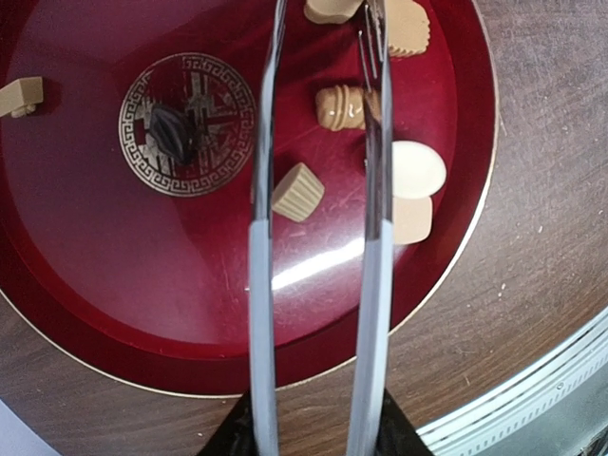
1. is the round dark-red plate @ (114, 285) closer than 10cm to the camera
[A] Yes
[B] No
B
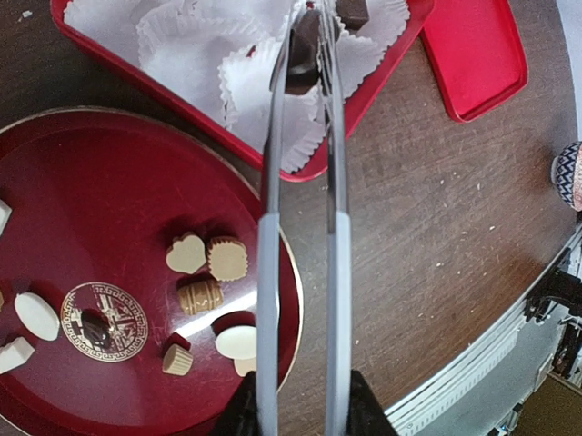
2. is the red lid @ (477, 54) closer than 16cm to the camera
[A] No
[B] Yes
A
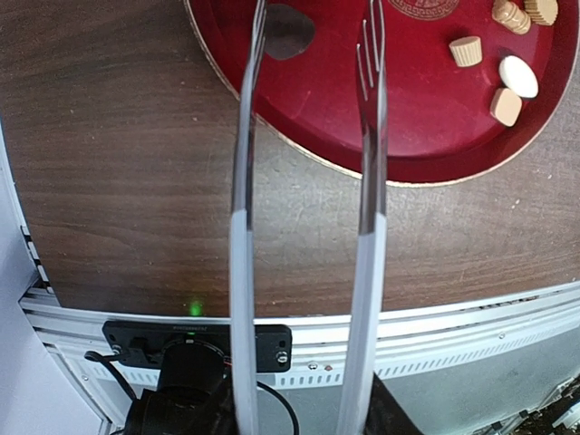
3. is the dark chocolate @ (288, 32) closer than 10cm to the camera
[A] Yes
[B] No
B
